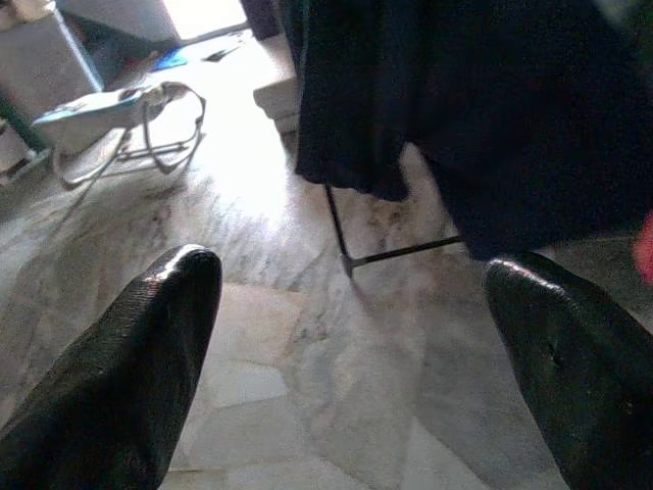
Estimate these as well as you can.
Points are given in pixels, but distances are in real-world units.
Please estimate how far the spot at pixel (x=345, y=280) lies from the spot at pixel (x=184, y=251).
Close to 92.9cm.
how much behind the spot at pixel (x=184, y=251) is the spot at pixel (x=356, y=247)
by 99.5cm
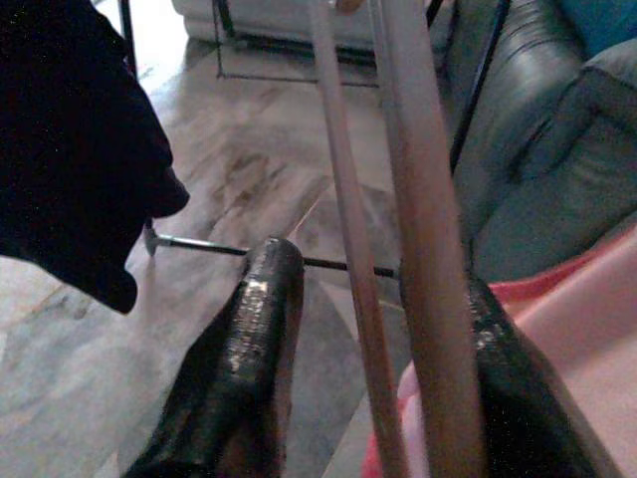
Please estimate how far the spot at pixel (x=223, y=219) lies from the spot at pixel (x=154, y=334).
Close to 28.5cm.
